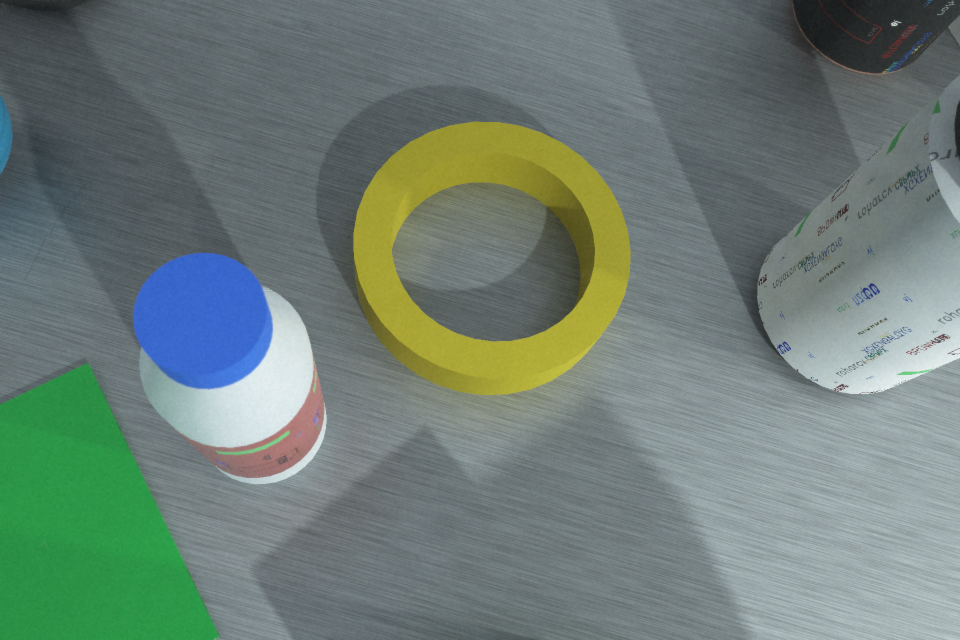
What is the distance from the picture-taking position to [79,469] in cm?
29.5

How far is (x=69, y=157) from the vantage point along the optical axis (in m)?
0.335

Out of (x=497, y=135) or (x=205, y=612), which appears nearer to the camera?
(x=205, y=612)

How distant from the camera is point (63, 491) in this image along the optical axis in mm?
292

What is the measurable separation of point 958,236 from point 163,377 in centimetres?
21.2

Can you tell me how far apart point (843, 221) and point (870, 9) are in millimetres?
130

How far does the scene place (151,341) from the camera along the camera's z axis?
7.69 inches

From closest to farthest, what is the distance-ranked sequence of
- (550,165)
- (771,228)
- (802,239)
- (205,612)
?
(205,612) → (802,239) → (550,165) → (771,228)

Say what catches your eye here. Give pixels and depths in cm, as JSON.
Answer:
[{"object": "bottle", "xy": [230, 367], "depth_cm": 19.6}]

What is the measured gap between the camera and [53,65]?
13.65 inches

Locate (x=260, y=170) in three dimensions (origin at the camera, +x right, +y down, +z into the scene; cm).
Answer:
(-8.8, -6.0, 34.2)

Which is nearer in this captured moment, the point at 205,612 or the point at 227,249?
the point at 205,612

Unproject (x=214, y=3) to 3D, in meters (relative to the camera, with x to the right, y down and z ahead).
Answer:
(-0.113, -0.135, 0.365)

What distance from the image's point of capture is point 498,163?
33.7 cm

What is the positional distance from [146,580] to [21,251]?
0.132 m

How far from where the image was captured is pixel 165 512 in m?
0.296

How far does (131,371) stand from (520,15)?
222 mm

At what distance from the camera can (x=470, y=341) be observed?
0.304 metres
